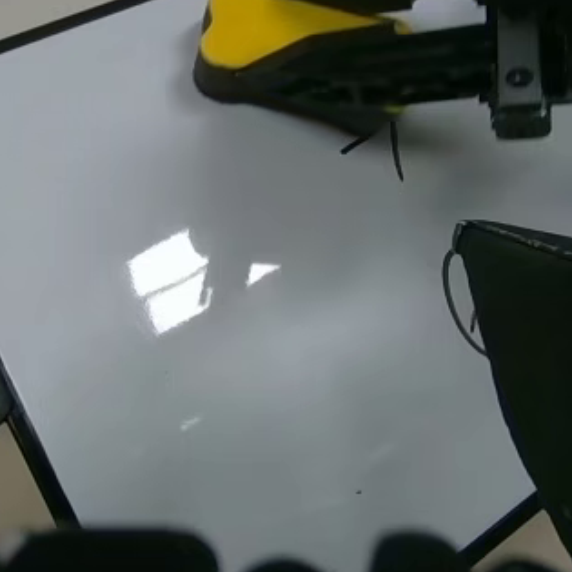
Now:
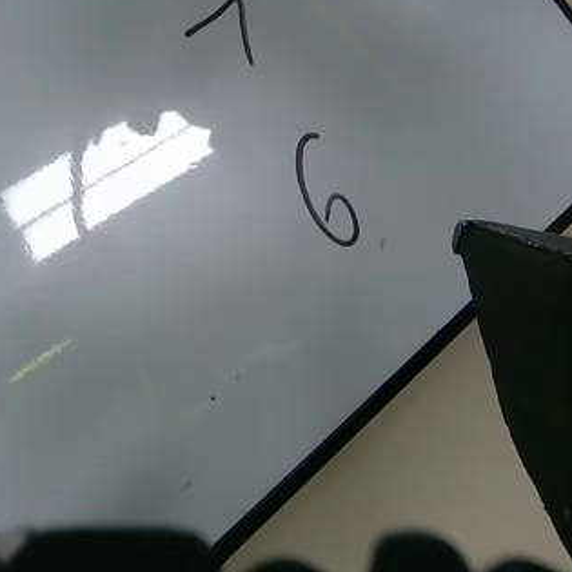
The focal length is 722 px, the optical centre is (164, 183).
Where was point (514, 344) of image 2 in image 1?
on the gripper
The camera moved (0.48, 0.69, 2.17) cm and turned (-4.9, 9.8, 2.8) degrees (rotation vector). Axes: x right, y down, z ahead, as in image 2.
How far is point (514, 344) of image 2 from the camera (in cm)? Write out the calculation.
In image 1: it moves with the camera, so can't triangulate
Depth by eye ≈ 9.0 cm
